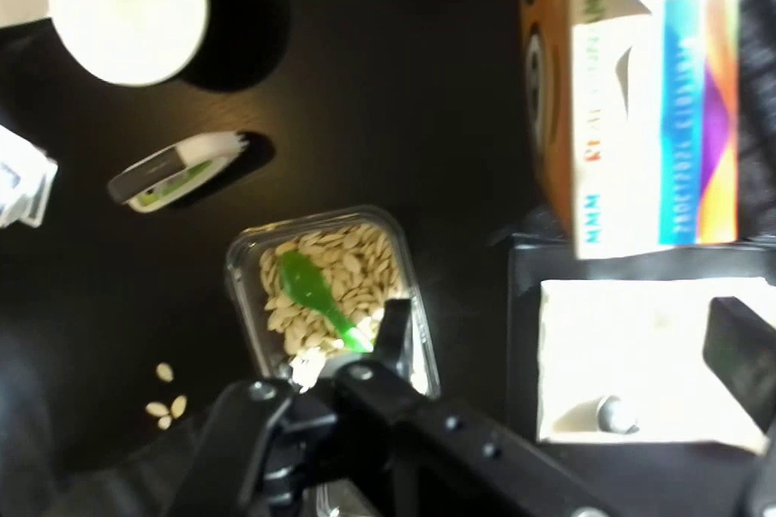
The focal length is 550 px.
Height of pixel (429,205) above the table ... 0 mm
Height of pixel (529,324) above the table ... 35 mm
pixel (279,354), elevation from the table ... 45 mm
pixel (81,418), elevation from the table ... 0 mm
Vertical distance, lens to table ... 452 mm
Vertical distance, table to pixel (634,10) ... 280 mm
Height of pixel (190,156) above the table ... 58 mm
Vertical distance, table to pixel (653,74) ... 281 mm
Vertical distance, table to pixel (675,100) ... 282 mm
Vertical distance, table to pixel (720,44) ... 281 mm
